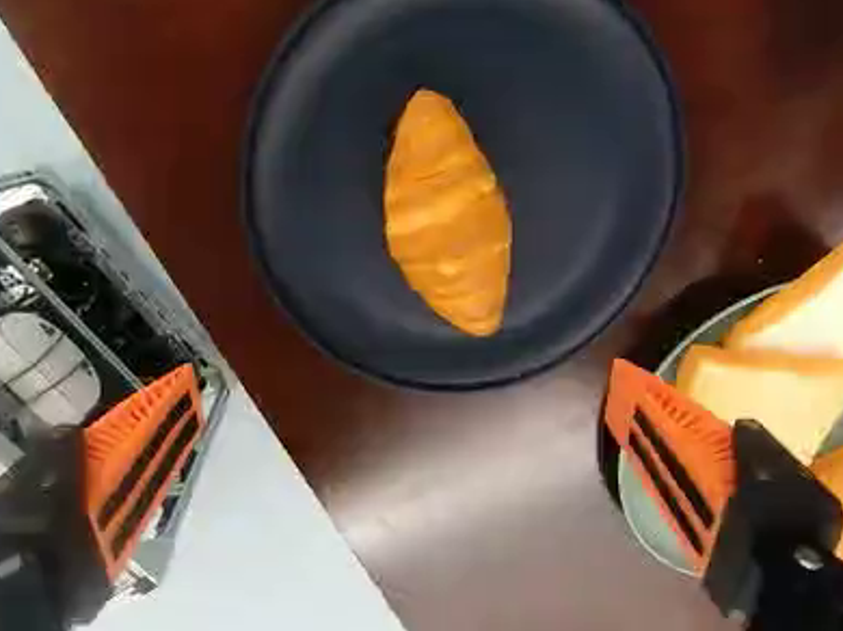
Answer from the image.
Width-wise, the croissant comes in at 66 mm.
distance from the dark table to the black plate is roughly 348 mm
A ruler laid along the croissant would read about 120 mm.
